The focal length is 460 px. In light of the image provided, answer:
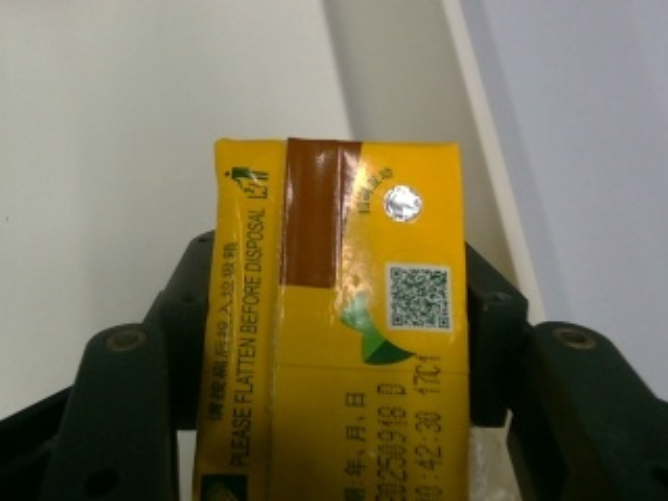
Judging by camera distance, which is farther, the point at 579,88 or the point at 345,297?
the point at 579,88

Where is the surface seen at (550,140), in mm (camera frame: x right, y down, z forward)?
(97, -50, 212)

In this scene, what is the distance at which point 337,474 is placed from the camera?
7.0cm

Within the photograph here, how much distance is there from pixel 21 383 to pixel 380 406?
16.9 centimetres

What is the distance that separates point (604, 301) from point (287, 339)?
6.86 inches

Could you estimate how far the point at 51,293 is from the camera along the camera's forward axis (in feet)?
0.591

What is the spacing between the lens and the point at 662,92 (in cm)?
22.1

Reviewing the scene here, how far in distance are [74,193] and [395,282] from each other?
17.0 centimetres

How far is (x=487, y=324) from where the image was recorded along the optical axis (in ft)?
0.255

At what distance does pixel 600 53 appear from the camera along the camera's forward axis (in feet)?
0.733

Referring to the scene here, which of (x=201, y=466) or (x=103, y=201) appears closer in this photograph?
(x=201, y=466)

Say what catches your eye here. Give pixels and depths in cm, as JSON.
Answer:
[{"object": "carton", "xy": [339, 314], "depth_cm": 7.5}]

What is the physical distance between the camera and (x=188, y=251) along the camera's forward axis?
0.303 ft

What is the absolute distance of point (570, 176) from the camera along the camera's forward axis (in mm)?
209

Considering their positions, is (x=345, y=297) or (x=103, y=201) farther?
(x=103, y=201)

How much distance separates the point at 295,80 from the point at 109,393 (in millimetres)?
179

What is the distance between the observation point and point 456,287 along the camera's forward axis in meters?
0.078

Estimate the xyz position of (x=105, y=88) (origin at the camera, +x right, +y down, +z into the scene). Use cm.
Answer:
(-10.5, -7.5, 20.0)
